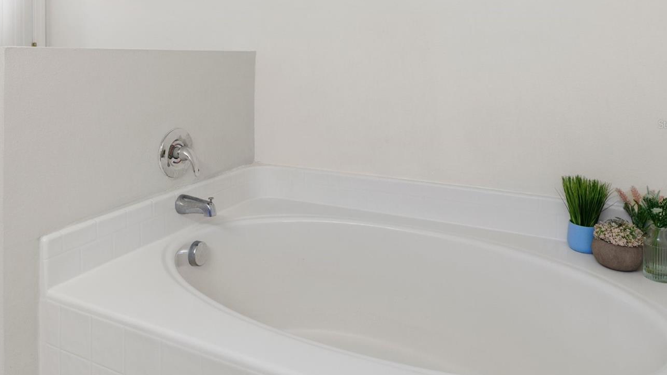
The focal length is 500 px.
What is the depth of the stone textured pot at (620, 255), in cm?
144.8
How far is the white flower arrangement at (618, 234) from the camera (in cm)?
146.3
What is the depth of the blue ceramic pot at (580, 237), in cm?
160.5
